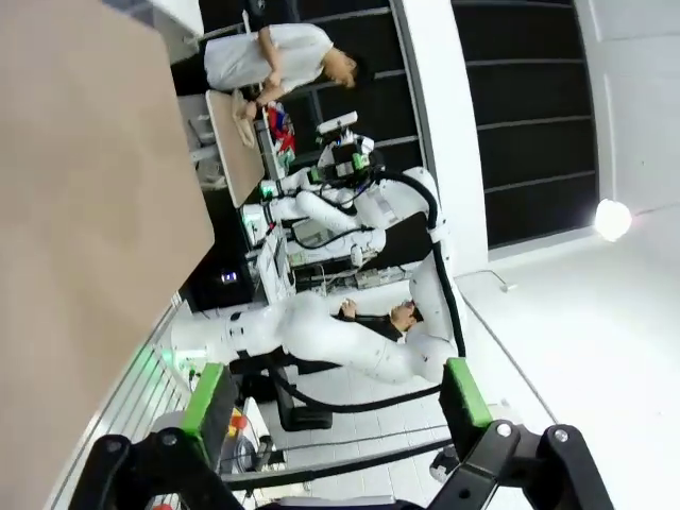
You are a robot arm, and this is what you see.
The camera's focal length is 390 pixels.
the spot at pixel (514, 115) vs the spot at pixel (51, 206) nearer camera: The spot at pixel (51, 206).
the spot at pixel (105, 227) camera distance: 0.49 m.
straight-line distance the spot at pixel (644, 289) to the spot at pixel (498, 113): 2.76 m.
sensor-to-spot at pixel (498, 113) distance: 4.24 m.
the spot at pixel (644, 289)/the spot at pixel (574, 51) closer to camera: The spot at pixel (644, 289).
